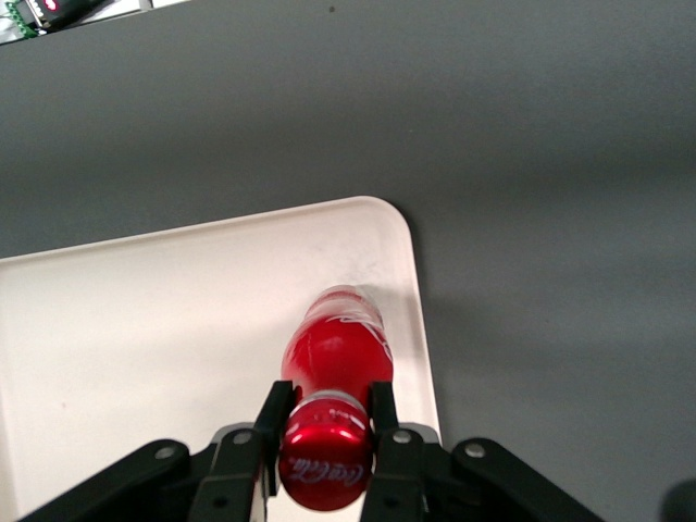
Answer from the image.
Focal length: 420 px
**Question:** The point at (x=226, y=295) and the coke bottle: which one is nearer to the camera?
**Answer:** coke bottle

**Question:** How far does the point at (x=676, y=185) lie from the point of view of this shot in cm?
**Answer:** 29.5

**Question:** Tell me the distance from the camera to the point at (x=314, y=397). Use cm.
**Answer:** 12.6

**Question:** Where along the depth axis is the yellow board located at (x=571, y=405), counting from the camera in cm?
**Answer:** not in this picture

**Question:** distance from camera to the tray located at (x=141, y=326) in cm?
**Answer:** 34.0

